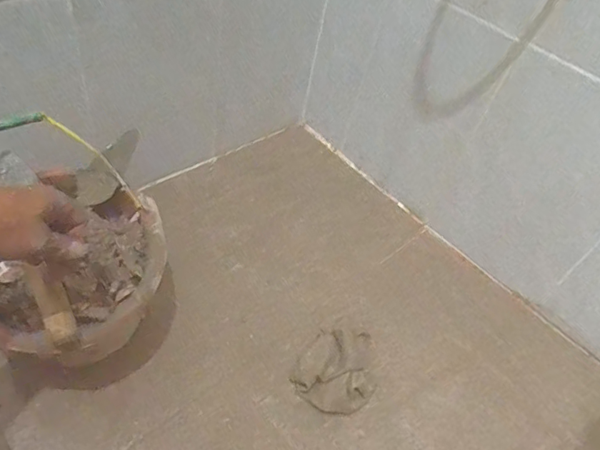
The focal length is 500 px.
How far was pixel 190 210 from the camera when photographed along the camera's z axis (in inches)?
37.81

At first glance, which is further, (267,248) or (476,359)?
(267,248)

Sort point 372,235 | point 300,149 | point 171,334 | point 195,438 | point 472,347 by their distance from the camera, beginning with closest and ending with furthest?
point 195,438 → point 171,334 → point 472,347 → point 372,235 → point 300,149

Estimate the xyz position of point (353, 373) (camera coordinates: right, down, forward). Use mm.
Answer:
(79, 223, 755)

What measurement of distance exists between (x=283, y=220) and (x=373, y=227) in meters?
0.185

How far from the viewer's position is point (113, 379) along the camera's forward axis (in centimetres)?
74.2

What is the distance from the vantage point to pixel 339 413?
2.453 feet

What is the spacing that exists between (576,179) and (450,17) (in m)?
0.334

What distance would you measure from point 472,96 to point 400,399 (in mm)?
523

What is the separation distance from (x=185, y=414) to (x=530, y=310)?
645 mm

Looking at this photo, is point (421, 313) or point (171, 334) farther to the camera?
point (421, 313)

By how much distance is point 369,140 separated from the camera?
1.111 metres

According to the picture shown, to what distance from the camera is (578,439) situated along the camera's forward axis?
78.9 cm

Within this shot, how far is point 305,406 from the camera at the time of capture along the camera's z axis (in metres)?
0.747

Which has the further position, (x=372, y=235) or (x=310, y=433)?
(x=372, y=235)

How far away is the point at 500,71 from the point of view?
2.688 ft

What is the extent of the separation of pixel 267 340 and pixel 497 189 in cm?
50.7

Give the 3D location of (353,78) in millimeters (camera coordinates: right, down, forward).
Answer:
(114, -318, 1088)

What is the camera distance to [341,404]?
0.749m

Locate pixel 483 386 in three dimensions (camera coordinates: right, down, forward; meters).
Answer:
(0.299, 0.263, 0.833)

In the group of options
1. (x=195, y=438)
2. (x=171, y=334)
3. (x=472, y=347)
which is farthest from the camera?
(x=472, y=347)

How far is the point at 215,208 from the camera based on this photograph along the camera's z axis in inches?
38.87

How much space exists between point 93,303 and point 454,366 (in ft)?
1.928
